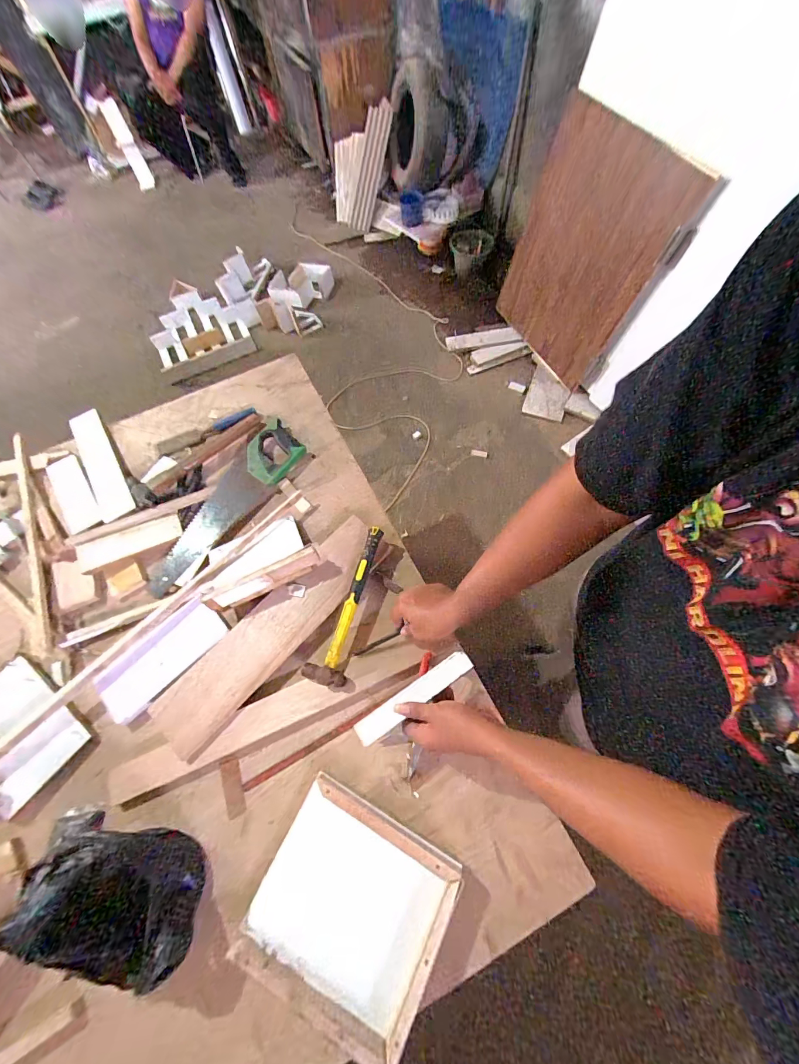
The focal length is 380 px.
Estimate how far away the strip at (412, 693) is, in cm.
54.4
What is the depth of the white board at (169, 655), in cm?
66.2
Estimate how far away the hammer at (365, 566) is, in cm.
68.1
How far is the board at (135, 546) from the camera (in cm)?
75.5
